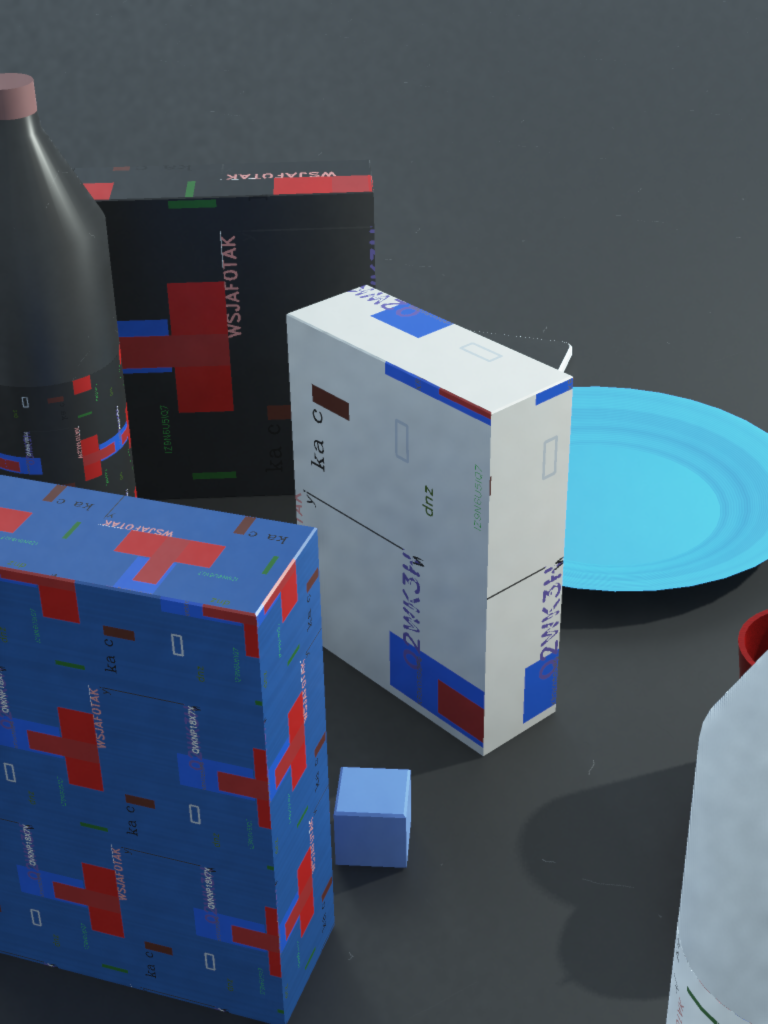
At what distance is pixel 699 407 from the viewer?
3.685 ft

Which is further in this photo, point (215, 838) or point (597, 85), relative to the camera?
point (597, 85)

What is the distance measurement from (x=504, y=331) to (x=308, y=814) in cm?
68.5

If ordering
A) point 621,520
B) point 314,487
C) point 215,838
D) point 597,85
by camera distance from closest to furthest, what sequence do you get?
point 215,838, point 314,487, point 621,520, point 597,85

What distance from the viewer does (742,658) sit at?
2.556 ft

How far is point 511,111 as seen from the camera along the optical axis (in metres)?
1.775

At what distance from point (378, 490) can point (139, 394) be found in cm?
26.4

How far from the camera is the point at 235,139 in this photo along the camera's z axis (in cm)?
170.7

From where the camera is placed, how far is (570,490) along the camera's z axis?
41.83 inches

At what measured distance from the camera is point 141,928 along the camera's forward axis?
684mm

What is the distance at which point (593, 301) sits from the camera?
1.333 metres

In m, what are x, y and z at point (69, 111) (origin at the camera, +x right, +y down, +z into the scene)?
(-0.357, -0.454, 1.799)

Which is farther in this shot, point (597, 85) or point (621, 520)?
point (597, 85)

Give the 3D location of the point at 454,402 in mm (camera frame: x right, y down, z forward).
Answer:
(33, -52, 748)

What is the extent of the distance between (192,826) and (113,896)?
2.60 inches

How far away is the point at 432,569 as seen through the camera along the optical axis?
81.1cm

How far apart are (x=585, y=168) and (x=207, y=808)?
3.674 feet
